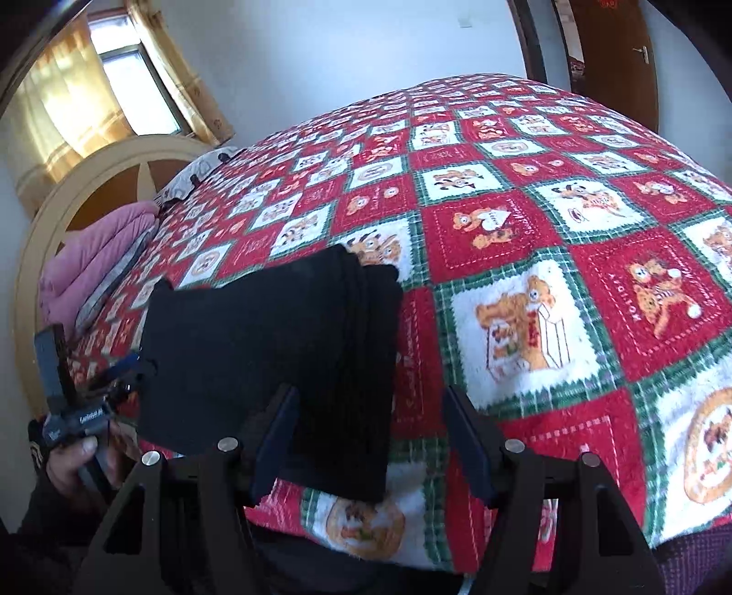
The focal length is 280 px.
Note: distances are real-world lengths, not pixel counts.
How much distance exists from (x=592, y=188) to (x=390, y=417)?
244mm

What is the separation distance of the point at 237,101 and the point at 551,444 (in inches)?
109.08

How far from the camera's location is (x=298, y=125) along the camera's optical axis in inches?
46.79

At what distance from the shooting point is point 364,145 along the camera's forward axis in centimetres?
47.5

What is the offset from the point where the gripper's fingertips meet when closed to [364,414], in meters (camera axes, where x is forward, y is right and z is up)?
(0.011, -0.003, -0.015)

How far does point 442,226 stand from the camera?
0.694 feet

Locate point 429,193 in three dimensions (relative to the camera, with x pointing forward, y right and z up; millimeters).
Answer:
(254, 61, 119)

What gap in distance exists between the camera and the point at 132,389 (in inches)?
7.54

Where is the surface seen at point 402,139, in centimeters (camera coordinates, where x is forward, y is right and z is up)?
(42.6, 6.3, 31.1)

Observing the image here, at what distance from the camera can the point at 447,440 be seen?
12.5 cm

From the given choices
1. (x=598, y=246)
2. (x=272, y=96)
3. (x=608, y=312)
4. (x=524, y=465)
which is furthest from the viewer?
(x=272, y=96)

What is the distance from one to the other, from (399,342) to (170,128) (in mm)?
2173

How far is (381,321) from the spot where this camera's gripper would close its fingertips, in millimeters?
50

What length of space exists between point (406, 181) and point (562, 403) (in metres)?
0.274

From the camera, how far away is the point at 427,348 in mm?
158

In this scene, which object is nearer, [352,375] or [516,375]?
[516,375]

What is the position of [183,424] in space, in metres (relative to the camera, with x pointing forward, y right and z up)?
(0.179, -0.148, -0.087)

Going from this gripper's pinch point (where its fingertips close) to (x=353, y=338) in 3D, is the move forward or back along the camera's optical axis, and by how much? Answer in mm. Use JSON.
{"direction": "forward", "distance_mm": 27}

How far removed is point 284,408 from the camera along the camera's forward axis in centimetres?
9.6

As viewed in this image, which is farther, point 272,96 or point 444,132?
point 272,96

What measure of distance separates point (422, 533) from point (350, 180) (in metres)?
0.404

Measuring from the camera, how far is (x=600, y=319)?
0.349ft

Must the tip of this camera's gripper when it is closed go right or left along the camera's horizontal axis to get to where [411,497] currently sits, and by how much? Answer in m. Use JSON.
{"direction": "right", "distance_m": 0.021}

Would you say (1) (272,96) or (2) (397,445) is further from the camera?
(1) (272,96)

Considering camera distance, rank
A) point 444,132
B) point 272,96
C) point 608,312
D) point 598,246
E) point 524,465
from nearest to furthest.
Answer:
point 524,465
point 608,312
point 598,246
point 444,132
point 272,96

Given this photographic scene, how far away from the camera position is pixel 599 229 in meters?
0.136

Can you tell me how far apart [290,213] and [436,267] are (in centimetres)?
27.1
